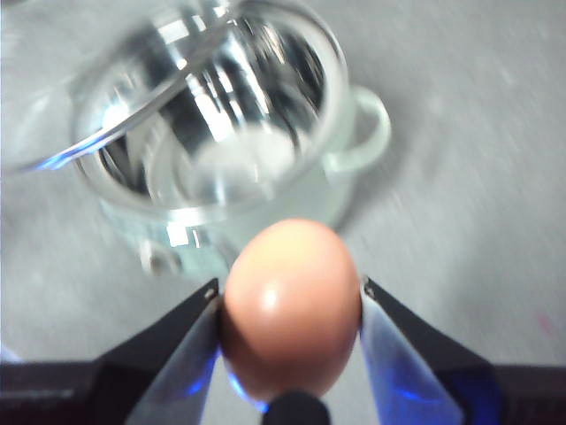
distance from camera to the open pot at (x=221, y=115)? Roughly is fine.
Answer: Around 45 centimeters.
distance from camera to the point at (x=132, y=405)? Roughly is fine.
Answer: Around 7 centimeters.
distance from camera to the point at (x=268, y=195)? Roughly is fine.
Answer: Around 28 centimeters.
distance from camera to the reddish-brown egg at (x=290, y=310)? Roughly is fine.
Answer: Around 10 centimeters.
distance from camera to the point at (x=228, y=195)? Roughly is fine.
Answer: Around 41 centimeters.
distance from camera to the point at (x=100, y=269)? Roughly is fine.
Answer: Around 43 centimeters.
